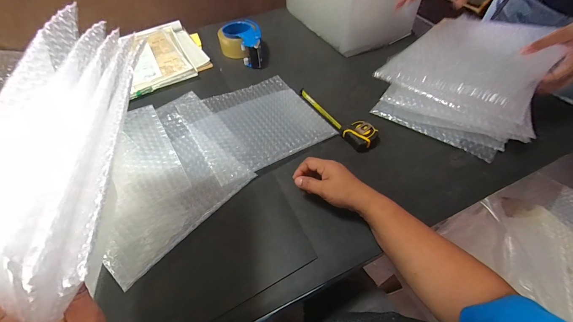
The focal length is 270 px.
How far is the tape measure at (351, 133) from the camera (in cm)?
54.8
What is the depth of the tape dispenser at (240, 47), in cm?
69.7
